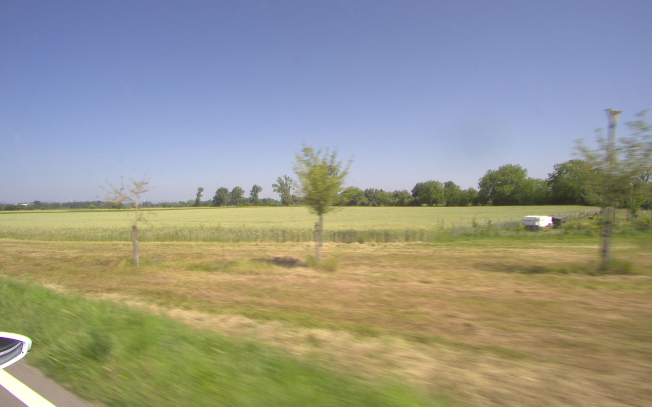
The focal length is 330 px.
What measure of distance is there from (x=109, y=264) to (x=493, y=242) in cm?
1856

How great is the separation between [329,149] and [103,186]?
7857 millimetres

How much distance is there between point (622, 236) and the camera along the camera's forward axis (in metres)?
19.9

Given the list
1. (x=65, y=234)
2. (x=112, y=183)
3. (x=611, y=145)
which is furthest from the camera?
(x=65, y=234)

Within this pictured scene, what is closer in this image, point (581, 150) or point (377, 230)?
point (581, 150)

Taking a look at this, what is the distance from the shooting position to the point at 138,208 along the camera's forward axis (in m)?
12.6

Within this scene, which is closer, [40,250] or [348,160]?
[348,160]

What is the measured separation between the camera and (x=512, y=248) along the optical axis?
53.9 ft

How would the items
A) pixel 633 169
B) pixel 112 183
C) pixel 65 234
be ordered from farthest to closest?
pixel 65 234 → pixel 112 183 → pixel 633 169

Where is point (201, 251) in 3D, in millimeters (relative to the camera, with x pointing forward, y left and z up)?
(15331, 5734, -1856)

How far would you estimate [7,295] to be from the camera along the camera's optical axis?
17.4 feet

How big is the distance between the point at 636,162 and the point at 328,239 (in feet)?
43.0

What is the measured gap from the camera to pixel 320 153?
34.7 ft

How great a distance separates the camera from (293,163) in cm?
1006

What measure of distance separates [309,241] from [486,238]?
10308 mm

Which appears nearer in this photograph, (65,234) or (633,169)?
(633,169)

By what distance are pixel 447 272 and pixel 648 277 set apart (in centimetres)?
496

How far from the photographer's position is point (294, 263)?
11.9 m

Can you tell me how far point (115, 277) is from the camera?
10143 mm

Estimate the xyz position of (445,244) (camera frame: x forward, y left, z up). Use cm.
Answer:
(1732, -620, -174)

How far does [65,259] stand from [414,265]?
14901mm

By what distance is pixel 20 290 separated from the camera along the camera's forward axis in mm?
6092

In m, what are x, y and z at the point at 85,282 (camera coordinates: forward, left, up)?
(9.65, 6.99, -2.03)
